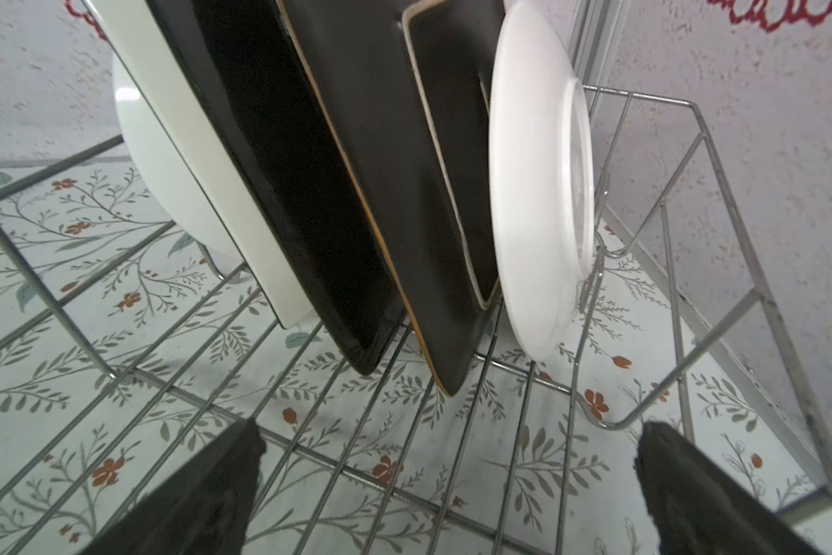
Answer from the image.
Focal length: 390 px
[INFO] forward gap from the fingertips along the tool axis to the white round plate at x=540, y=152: 0.09 m
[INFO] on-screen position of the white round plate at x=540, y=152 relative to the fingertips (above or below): above
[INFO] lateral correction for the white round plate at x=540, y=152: right
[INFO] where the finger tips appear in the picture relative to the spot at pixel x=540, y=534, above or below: above
